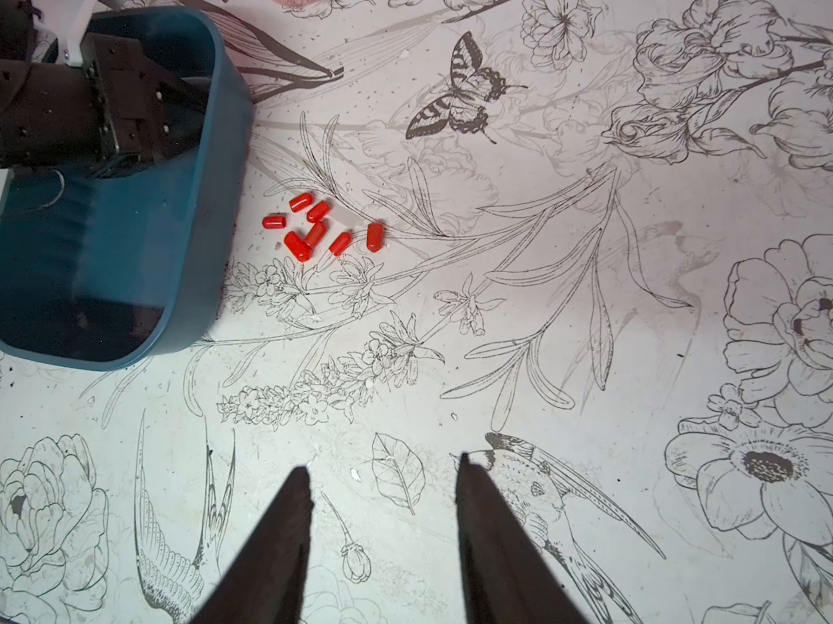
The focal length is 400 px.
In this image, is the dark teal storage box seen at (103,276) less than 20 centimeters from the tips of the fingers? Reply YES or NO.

NO

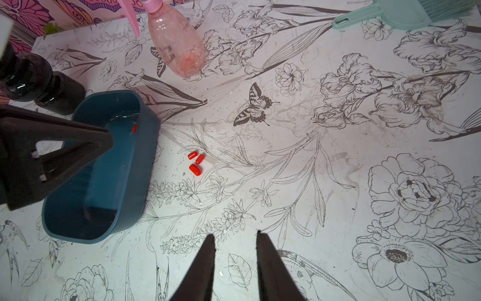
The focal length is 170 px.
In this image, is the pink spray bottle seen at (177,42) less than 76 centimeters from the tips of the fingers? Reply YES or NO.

YES

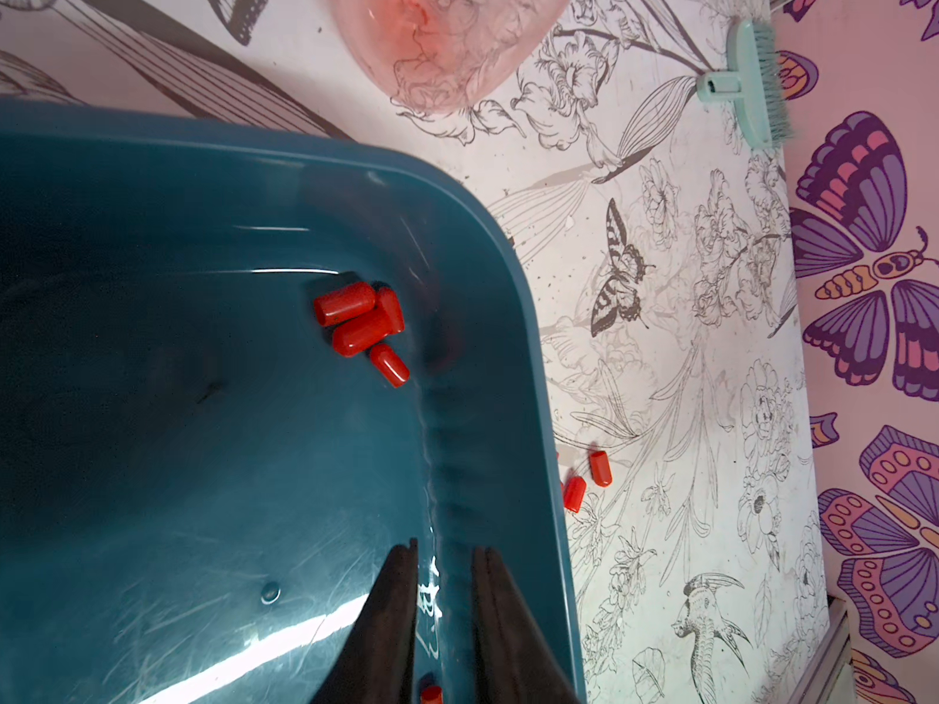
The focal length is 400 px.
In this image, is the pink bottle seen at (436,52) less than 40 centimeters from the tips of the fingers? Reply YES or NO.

YES

